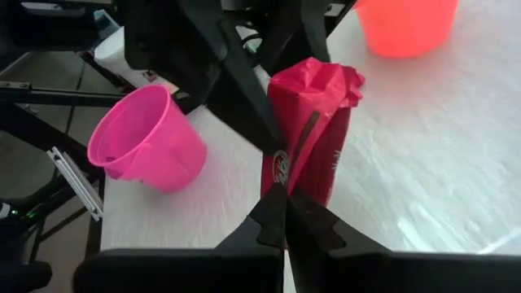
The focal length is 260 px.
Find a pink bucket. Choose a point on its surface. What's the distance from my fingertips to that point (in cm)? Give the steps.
Where the fingertips would meet: pixel (286, 192), depth: about 10.9 cm
Pink bucket: pixel (147, 146), depth: about 32.8 cm
Forward = object depth - fingertip depth = 32.8 - 10.9 = 21.9 cm
Right of the fingertips: about -15.2 cm
Down from the fingertips: about -1.9 cm
Total distance = sqrt(forward^2 + right^2 + down^2) = sqrt(21.9^2 + (-15.2)^2 + (-1.9)^2) = 26.7 cm
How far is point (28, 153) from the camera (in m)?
2.898
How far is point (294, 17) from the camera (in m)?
0.129
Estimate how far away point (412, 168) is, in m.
0.283
